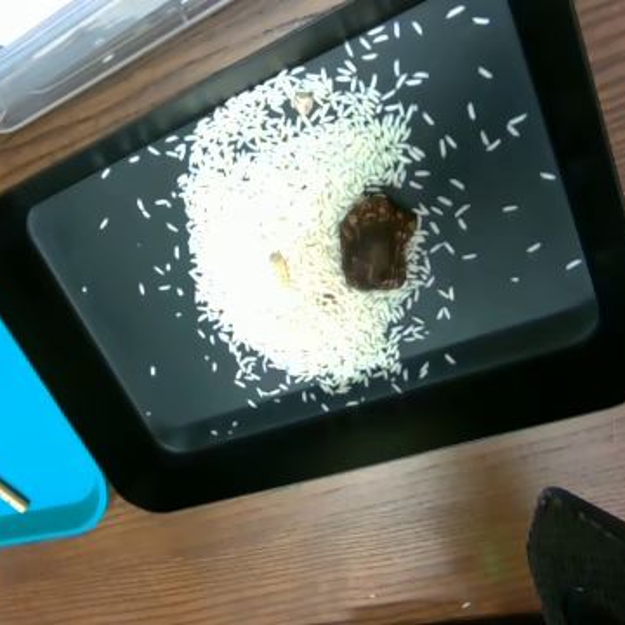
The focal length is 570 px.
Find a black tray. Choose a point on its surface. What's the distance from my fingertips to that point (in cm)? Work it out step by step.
Where the fingertips would meet: pixel (256, 517), depth ≈ 9.5 cm
Black tray: pixel (106, 453), depth ≈ 31.5 cm
Ahead = object depth - fingertip depth = 31.5 - 9.5 = 22.0 cm
Right of the fingertips ≈ -8.4 cm
Down from the fingertips ≈ 4.6 cm
Straight-line distance = sqrt(ahead^2 + right^2 + down^2) = sqrt(22.0^2 + (-8.4)^2 + 4.6^2) = 24.0 cm
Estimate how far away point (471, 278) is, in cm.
26.1
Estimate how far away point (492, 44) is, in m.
0.22
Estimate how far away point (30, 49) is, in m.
0.16
